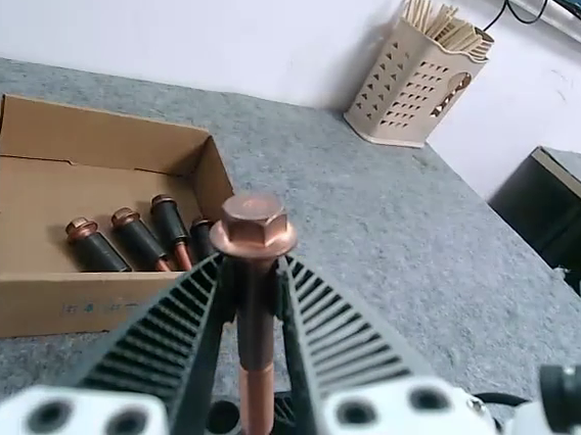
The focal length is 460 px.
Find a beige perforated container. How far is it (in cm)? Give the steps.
Position in the image: (414, 82)
Endpoints: (384, 143), (439, 45)
Span in pixels = sqrt((439 - 384)**2 + (143 - 45)**2) = 112 px
True span ~ 15.2 cm
Depth = focal length * true span / span in pixels = 460 * 15.2 / 112 = 62.4 cm
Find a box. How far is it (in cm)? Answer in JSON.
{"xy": [70, 161], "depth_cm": 35.5}
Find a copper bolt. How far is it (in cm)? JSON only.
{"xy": [254, 233], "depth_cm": 11.7}
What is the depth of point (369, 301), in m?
0.394
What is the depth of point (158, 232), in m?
0.340
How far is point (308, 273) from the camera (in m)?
0.116
